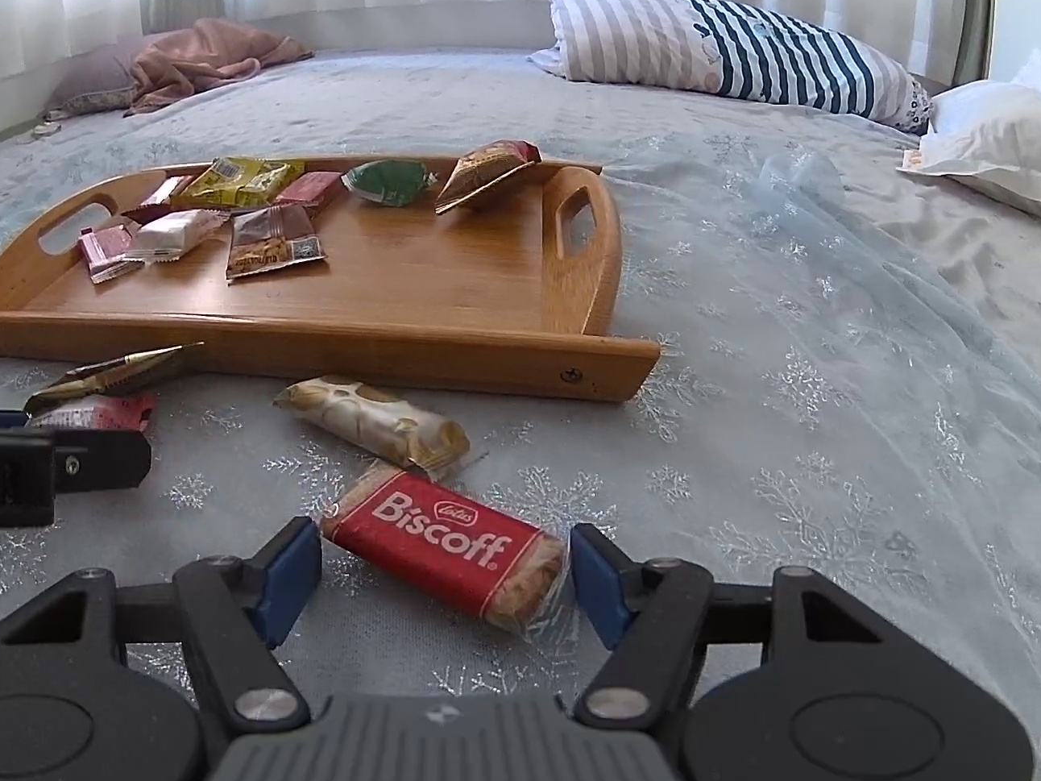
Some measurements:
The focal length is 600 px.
When the pink blanket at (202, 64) and the beige nougat bar are compared by distance to the camera, the closer is the beige nougat bar.
Between the striped pillow and the pale blue snowflake cover, the nearer to the camera turns out to be the pale blue snowflake cover.
In reality, the beige nougat bar is 2.1 centimeters wide.
The camera depth at the wooden tray is 27.8 centimeters.
The red Biscoff biscuit is at a depth of 13.7 centimeters.
